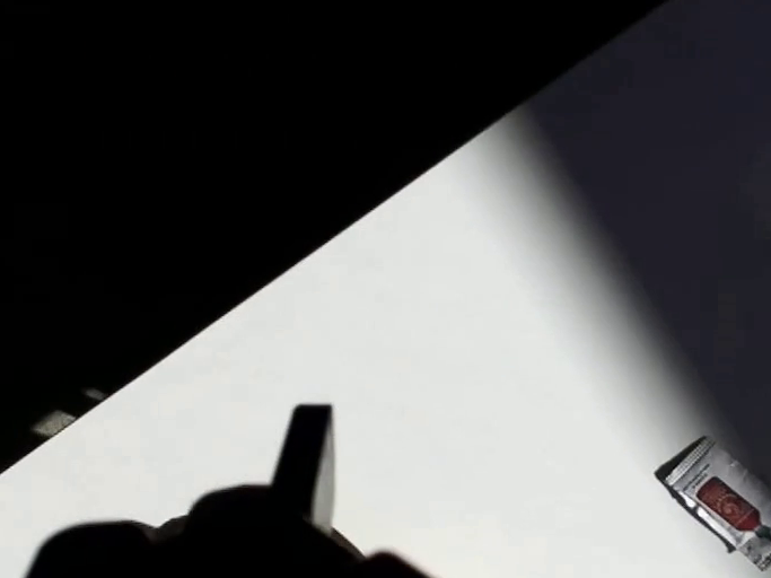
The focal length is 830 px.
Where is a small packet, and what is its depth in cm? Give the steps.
Position in the image: (706, 479)
Endpoints: (706, 526), (753, 476)
Size in the image = √((753 − 706)² + (526 − 476)²) = 69 px
Physical size ≈ 3.8 cm
Depth = focal length × physical size ÷ size in the image = 830 × 3.8 ÷ 69 = 45.7 cm
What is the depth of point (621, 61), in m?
0.406
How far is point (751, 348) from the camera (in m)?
0.430
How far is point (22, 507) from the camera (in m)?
0.553
